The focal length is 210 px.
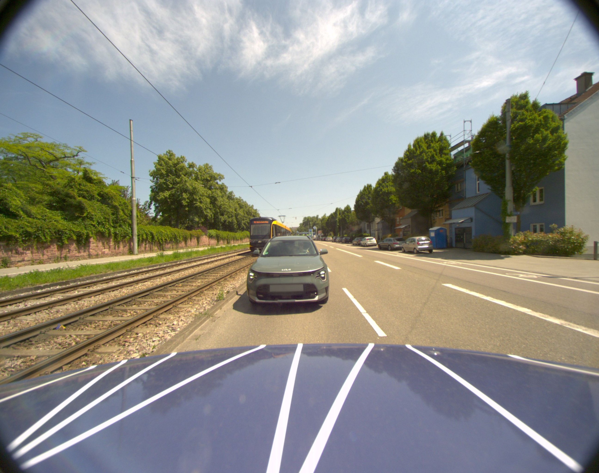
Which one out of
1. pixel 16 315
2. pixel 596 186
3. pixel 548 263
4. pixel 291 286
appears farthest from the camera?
pixel 596 186

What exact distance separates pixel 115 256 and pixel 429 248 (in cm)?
2601

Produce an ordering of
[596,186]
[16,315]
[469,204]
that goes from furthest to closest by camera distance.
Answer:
[469,204]
[596,186]
[16,315]

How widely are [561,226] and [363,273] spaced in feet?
54.1

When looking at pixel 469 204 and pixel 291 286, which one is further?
pixel 469 204

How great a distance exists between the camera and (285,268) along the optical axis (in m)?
4.57

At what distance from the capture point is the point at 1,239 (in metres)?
10.2

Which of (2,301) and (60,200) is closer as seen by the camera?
(2,301)

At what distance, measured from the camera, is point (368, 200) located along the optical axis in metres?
44.8

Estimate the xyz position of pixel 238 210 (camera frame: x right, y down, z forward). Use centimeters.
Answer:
(-1665, -762, 5649)

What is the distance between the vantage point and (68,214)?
1386 centimetres

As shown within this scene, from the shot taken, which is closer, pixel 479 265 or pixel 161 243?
pixel 479 265

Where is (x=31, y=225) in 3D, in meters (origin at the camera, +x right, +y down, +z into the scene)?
(-14.40, -0.72, 11.26)

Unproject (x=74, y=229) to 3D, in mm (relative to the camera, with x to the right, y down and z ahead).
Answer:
(-14413, -574, 13375)

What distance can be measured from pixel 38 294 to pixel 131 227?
13.7 meters

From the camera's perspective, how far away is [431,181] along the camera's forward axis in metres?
24.2

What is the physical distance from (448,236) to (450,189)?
5.58 meters

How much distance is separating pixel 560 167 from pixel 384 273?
1444cm

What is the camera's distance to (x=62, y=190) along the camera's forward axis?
45.5 ft

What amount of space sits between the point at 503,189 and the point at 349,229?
54.6 metres

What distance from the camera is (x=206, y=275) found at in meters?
9.96

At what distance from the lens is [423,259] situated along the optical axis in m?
15.2

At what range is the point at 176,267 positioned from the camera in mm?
12563
